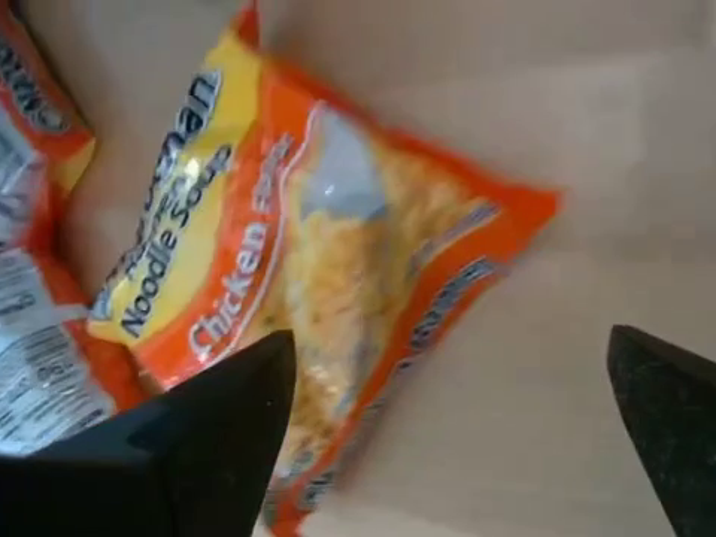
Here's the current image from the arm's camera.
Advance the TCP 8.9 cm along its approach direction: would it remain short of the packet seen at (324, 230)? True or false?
False.
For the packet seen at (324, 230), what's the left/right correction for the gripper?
Left: 3.5 cm.
